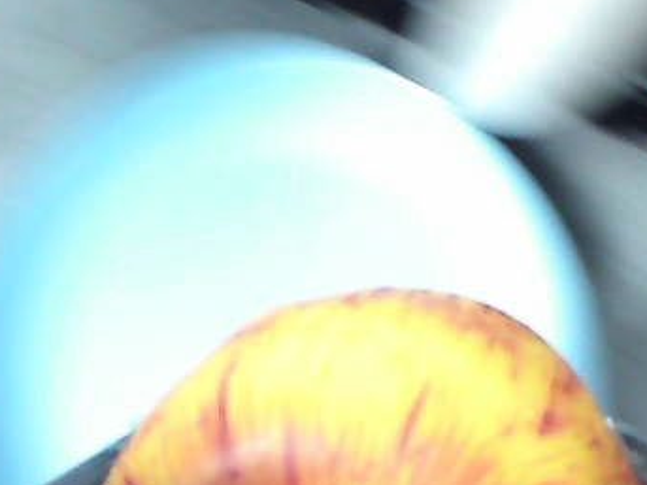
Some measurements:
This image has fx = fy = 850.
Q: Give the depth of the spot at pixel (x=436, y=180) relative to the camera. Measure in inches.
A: Looks like 9.8 inches.
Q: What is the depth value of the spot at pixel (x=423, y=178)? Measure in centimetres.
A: Looks like 25.2 centimetres.
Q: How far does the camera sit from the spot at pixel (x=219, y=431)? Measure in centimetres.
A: Approximately 9.0 centimetres.
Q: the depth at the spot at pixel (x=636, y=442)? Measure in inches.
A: I'd say 4.8 inches.
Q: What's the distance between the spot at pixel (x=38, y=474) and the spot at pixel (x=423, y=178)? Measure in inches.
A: Roughly 6.1 inches.
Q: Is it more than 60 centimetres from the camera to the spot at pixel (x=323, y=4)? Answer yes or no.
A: no
